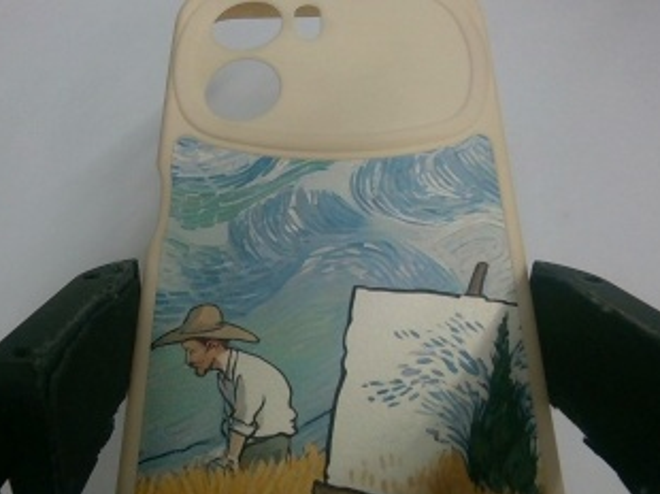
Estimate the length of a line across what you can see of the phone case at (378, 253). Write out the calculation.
Actual span ≈ 7.1 cm
Endpoints: (150, 255), (523, 253)
Span in the image = sqrt((523 - 150)^2 + (255 - 253)^2) = 373 px
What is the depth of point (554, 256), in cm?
16.8
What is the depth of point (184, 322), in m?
0.08
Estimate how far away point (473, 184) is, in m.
0.09
